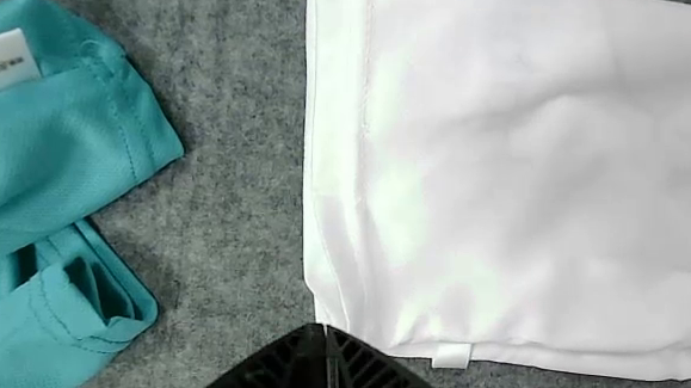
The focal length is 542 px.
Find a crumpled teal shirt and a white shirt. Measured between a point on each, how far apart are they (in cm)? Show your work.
Crumpled teal shirt: pixel (61, 198), depth ≈ 19.3 cm
White shirt: pixel (514, 173), depth ≈ 20.4 cm
Gap in the image plane ≈ 16.4 cm
Depth gap = 20.4 - 19.3 = 1.1 cm
Straight-line distance = sqrt(gap in the image plane^2 + depth gap^2) = sqrt(16.4^2 + 1.1^2) = 16.4 cm
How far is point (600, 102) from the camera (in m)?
0.199
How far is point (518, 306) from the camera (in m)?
0.206
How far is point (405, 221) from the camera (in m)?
0.209
